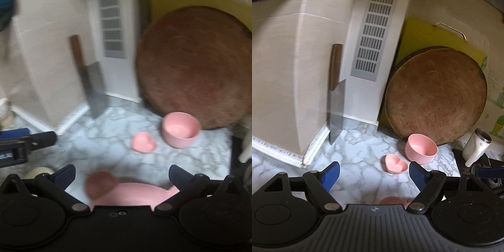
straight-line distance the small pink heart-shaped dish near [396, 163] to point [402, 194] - 10.8 centimeters
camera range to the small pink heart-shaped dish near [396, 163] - 44.8 centimeters
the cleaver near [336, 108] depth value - 41.4 centimeters
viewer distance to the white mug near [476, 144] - 46.1 centimeters
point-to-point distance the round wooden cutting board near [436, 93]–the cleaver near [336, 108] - 31.2 centimeters
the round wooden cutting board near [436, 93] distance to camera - 42.5 centimeters
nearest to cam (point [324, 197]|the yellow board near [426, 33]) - point [324, 197]
